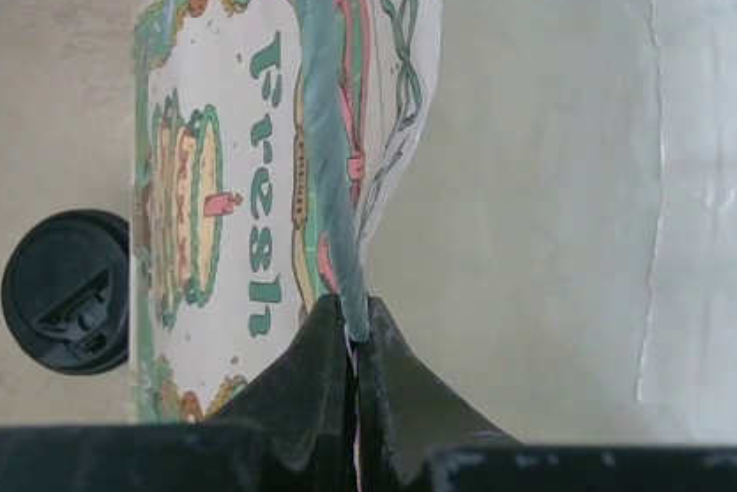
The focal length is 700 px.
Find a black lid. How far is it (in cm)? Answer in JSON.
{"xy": [66, 285], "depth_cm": 37.0}
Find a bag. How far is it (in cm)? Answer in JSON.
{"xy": [577, 250], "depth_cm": 37.9}
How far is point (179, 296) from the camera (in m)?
0.249
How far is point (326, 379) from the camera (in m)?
0.096
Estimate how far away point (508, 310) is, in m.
0.399
